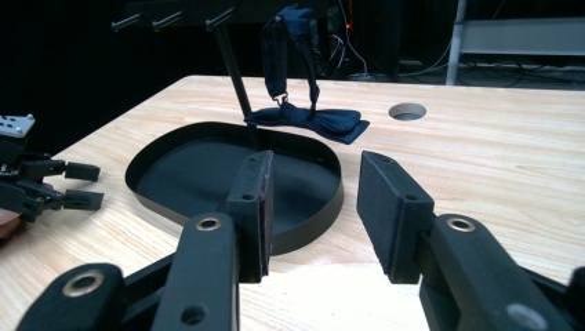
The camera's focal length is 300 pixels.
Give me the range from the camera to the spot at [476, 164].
31.1 cm

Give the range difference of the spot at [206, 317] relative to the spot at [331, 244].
-22.5 cm

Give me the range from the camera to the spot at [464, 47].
139.7 cm

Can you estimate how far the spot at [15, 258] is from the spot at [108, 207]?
10.5 cm

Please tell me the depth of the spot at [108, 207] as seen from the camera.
38.5 cm

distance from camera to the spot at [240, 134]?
42.4 cm

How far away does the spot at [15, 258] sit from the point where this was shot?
34.3 cm

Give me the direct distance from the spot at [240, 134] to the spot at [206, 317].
38.8 cm

